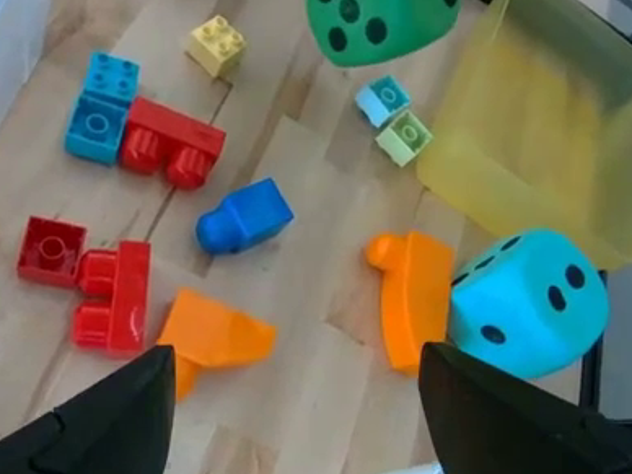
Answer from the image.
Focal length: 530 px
Compute the displacement from the fingertips to the small yellow block @ (x=219, y=44) in the end-effector frame. In m, please. left: 0.037 m / up: 0.080 m / forward: 0.322 m
What left-right and up-down translation of the end effector aligns it with the green block @ (x=377, y=15), leaving depth alone (m)? right: 0.069 m / up: 0.096 m
Check the distance from my fingertips to the orange block @ (x=414, y=259). In m, please. 0.283 m
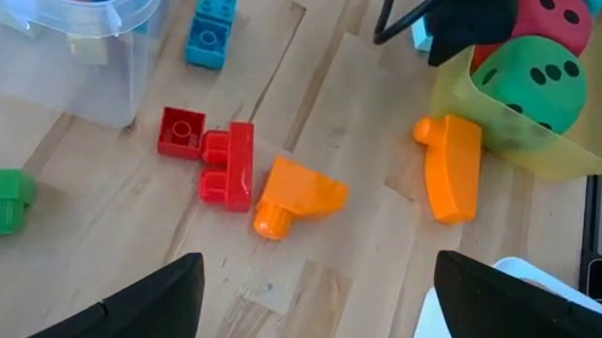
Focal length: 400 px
Check the distance from my fingertips to the orange block @ (x=449, y=134). In m, please. 0.296 m
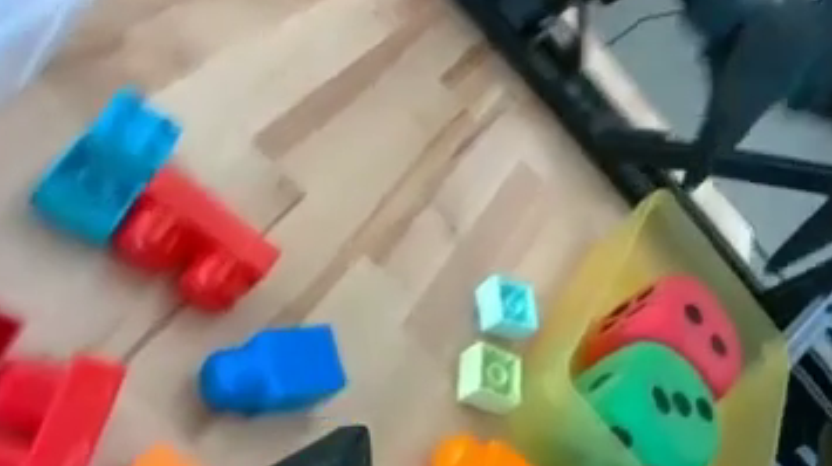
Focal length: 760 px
Check the distance from my fingertips to the green block @ (x=648, y=394). In m, please. 0.335 m
